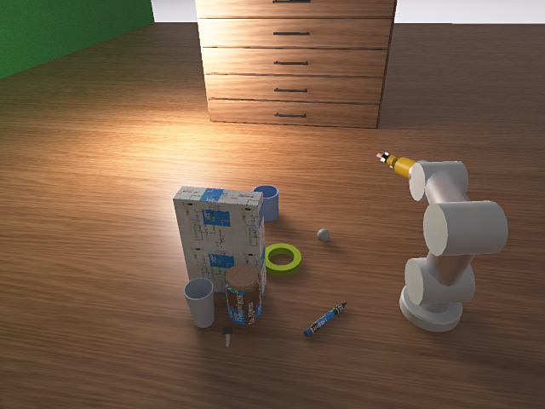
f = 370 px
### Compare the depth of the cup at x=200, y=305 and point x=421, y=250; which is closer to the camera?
The cup at x=200, y=305.

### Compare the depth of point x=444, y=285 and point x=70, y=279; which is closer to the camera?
Point x=444, y=285.

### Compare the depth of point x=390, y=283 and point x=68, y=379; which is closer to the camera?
Point x=68, y=379.

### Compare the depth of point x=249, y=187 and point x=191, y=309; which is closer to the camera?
Point x=191, y=309.

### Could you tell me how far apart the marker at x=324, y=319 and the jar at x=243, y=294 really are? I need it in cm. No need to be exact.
Approx. 21 cm.

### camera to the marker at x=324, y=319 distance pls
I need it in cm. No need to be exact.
Approx. 88 cm.

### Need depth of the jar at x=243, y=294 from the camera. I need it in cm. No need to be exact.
Approx. 82 cm.

